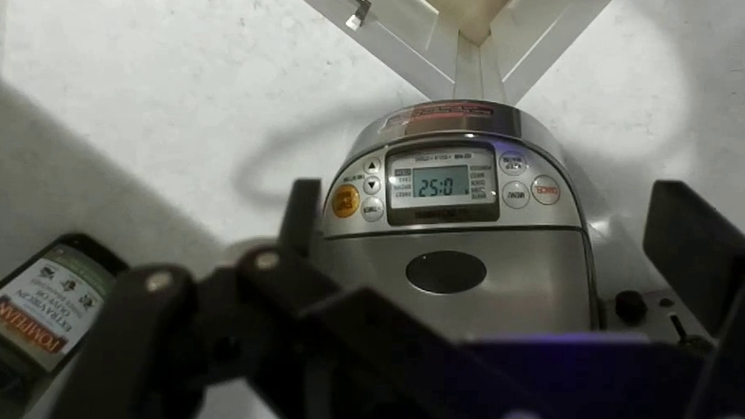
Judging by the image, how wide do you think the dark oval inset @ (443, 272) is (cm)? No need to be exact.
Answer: Close to 3 centimeters.
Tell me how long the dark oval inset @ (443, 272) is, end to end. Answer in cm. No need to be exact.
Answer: Probably 6 centimeters.
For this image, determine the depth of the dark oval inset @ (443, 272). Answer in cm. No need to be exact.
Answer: Approximately 45 centimeters.
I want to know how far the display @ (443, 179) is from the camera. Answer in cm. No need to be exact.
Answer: 46 centimeters or so.
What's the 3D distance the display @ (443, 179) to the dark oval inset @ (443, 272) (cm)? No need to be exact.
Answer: That's roughly 7 centimeters.
